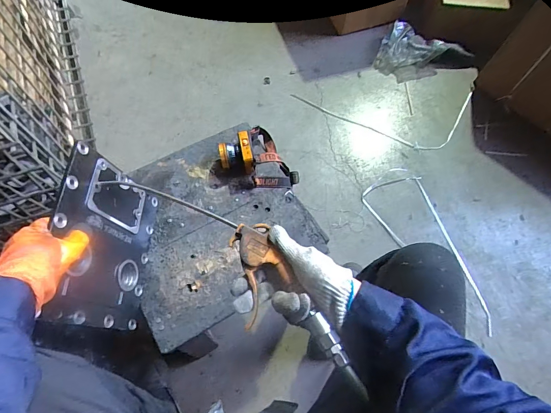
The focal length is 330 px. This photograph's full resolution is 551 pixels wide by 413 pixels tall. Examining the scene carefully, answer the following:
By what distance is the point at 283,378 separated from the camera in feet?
2.686

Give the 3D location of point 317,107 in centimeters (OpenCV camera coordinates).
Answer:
(14.5, -34.5, 116.3)

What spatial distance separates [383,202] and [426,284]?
1.918 feet

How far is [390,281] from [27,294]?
0.440 m

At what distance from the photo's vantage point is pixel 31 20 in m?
0.900

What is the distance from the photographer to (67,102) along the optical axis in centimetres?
89.8

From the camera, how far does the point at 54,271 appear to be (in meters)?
0.383

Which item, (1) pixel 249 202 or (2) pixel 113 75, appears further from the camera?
(2) pixel 113 75

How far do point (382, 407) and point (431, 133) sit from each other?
1007 millimetres

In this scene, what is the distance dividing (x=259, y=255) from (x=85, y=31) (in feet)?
4.286

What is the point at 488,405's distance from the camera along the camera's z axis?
0.303m

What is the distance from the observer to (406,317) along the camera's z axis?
357 mm

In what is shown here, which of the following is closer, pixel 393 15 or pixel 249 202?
pixel 249 202

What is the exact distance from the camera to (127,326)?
0.555 metres

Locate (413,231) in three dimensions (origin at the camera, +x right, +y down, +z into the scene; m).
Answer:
(0.412, 0.075, 1.001)

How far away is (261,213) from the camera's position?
0.671m

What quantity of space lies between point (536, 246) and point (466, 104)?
54.4 centimetres

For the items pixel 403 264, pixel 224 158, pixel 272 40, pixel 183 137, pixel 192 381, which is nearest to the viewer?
pixel 403 264

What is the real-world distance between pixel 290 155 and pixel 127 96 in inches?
23.72

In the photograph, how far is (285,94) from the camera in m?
1.171

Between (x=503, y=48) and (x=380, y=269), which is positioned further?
(x=503, y=48)

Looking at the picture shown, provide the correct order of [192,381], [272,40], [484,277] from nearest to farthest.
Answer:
[192,381]
[484,277]
[272,40]

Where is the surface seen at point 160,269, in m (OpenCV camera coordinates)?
(-0.212, 0.116, 0.619)
